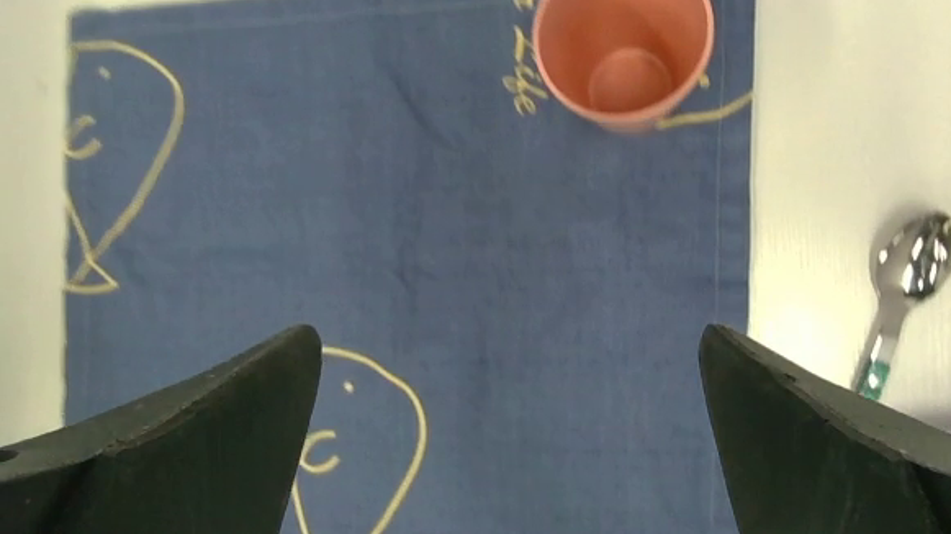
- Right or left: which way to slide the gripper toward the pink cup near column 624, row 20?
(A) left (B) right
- (B)
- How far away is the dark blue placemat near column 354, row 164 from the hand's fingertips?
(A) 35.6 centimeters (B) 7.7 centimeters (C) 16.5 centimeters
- (A)
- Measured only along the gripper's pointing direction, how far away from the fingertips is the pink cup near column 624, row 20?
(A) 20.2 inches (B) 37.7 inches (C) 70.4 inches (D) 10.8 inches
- (D)
